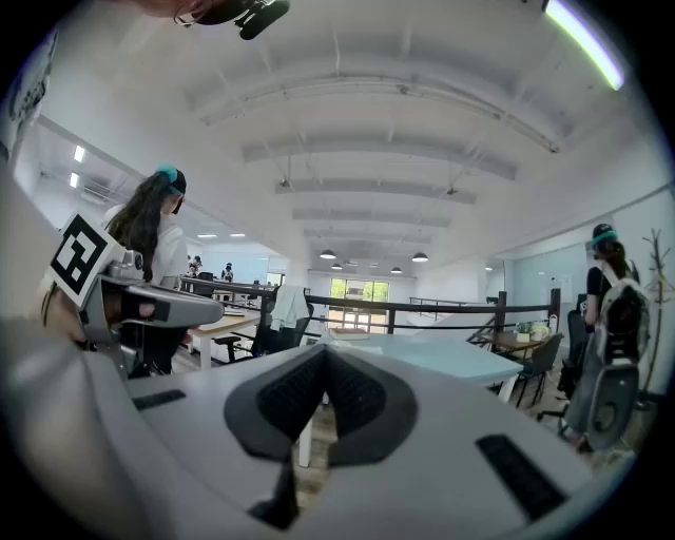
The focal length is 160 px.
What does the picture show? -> It shows a fisheye view past a gripper into a bright indoor workspace with people, tables and chairs.
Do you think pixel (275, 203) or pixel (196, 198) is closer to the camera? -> Pixel (196, 198).
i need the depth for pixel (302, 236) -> 6.23 m.
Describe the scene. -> A wide fisheye view shows a bright, white-walled room with a beamed ceiling, tables, chairs and a dark railing. Two people with long dark hair stand at the left and right sides, and a few others are visible in the distance. Dark gripper fingers and a grey gripper body fill the foreground.
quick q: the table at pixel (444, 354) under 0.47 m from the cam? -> No.
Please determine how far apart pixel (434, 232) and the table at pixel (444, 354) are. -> 5.82 m.
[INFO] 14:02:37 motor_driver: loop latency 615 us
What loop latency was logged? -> The logged loop latency was 615 us.
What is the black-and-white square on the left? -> A fiducial marker
